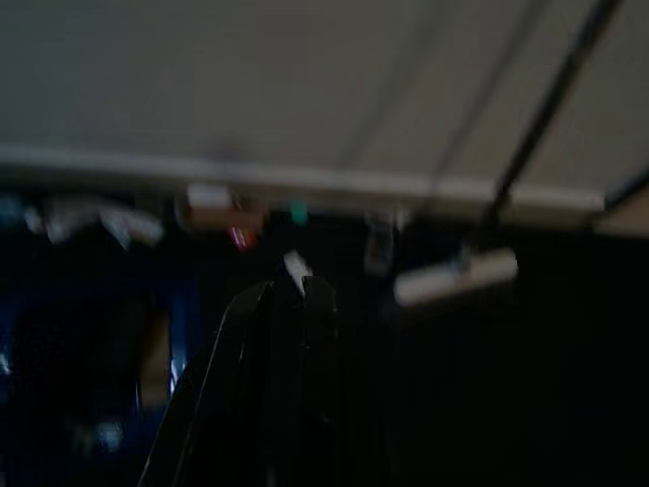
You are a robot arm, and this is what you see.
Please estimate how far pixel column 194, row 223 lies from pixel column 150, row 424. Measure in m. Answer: 0.355 metres
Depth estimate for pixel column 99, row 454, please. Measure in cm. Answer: 62.7 centimetres
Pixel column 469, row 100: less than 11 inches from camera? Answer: No
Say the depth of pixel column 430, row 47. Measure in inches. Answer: 18.1 inches
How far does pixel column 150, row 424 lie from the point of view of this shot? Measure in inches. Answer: 25.4 inches
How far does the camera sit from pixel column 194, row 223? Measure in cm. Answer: 79.0 centimetres
